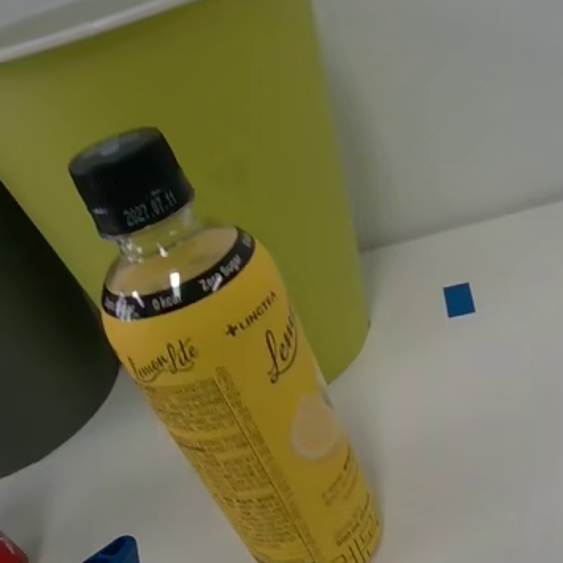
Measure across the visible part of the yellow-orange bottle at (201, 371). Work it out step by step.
Physical size ≈ 5.8 cm
Edge pixels: (146, 395), (301, 328)
Size in pixels = sqrt((301 - 146)^2 + (395 - 328)^2) = 169 px
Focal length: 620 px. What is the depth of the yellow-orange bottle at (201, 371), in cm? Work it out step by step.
Depth = focal length * physical size / size in pixels = 620 * 5.8 / 169 = 21.3 cm
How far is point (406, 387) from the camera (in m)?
0.383
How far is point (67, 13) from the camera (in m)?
0.380
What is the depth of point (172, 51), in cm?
24.8
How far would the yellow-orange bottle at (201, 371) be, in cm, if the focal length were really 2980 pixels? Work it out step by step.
Depth = focal length * physical size / size in pixels = 2980 * 5.8 / 169 = 102.3 cm
